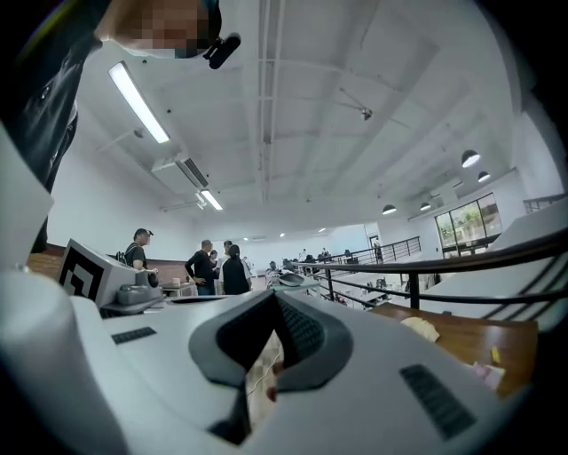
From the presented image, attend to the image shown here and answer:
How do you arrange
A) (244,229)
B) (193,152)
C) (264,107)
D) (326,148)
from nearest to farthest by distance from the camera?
(264,107)
(193,152)
(326,148)
(244,229)

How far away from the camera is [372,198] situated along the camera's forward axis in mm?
5477

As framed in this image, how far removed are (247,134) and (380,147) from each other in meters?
3.565

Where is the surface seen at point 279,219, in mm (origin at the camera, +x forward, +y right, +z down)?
(5014, 21, -306)

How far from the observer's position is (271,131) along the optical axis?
2.199 metres

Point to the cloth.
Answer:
(420, 328)

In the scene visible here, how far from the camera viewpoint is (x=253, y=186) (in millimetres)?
3979

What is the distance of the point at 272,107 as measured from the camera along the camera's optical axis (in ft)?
5.654

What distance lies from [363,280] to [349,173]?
4.266m

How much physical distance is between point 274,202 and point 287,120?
10.294ft

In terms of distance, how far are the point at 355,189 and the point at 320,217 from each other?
1.996 metres

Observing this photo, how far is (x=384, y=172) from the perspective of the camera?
13.010ft

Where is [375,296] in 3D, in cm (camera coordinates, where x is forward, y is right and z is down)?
(484.9, 438.4, 311.7)

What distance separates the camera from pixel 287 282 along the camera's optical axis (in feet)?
6.558

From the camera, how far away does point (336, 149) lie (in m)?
3.086

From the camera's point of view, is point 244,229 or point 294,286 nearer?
point 294,286

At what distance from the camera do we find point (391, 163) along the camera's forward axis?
3461mm

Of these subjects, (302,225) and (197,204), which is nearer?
(197,204)
